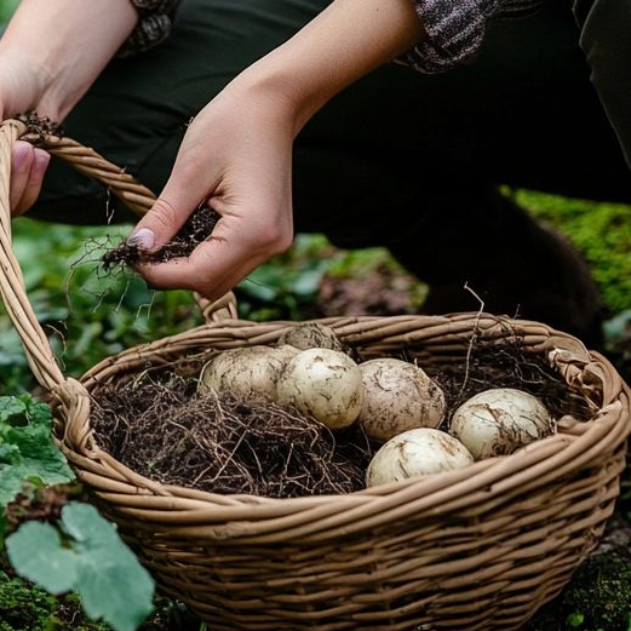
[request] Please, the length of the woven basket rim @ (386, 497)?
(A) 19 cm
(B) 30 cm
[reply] (B) 30 cm
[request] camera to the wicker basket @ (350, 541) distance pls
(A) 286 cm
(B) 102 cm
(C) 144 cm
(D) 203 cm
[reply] (B) 102 cm
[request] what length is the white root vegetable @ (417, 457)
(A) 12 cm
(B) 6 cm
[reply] (B) 6 cm
